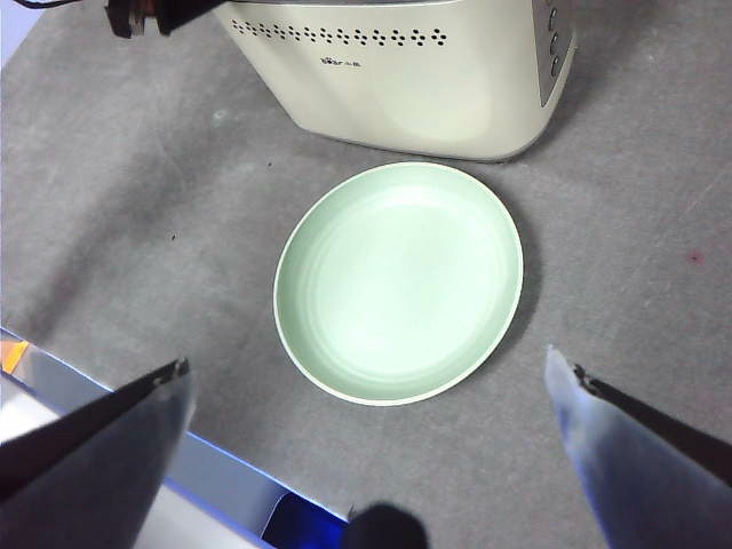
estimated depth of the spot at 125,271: 517 mm
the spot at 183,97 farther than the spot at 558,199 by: 194 mm
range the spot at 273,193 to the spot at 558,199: 257 mm
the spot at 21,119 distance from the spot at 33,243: 217 mm
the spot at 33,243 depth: 579 mm
